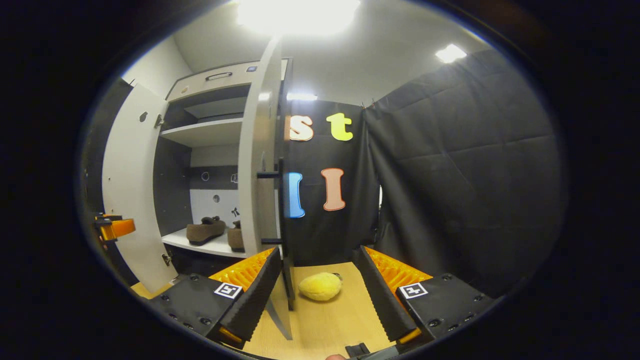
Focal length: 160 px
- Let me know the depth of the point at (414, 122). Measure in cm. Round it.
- roughly 77 cm
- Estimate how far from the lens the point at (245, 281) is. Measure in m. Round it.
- roughly 0.08 m
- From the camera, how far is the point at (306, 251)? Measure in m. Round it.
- roughly 1.03 m
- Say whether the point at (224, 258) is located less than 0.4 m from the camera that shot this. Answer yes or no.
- no
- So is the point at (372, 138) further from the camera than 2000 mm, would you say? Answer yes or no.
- no
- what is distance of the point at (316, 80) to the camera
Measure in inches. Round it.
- roughly 46 in
